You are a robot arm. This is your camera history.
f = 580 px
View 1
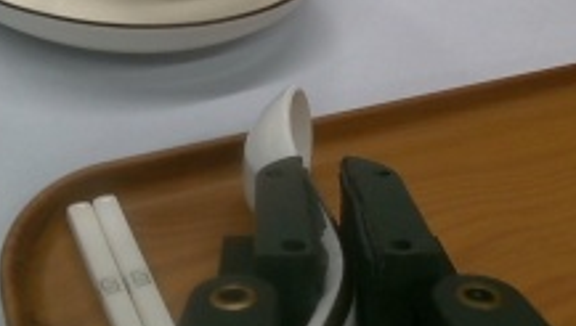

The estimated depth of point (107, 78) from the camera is 22 cm.
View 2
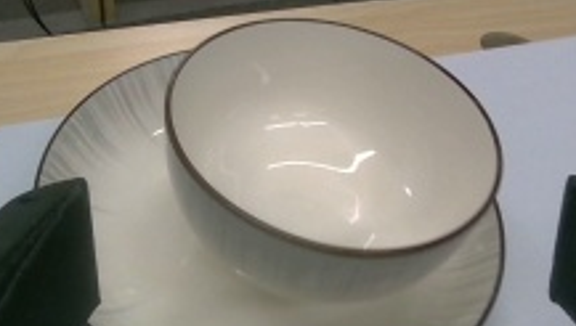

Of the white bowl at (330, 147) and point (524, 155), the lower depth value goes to the white bowl at (330, 147).
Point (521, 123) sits 33 cm from the camera.
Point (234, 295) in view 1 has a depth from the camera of 7 cm.
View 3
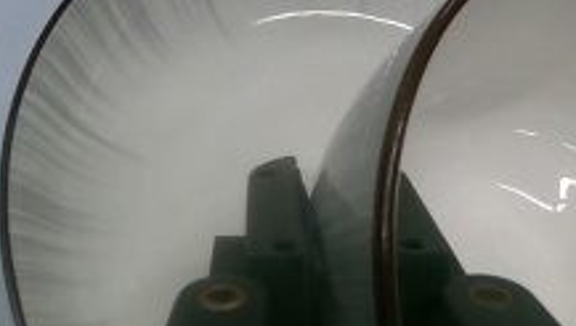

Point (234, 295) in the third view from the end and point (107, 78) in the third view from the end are 16 cm apart.
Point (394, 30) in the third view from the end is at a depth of 28 cm.
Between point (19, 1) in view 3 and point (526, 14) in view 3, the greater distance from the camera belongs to point (19, 1) in view 3.
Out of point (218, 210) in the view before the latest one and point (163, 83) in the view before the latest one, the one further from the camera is point (163, 83) in the view before the latest one.
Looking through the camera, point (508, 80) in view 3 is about 13 cm away.
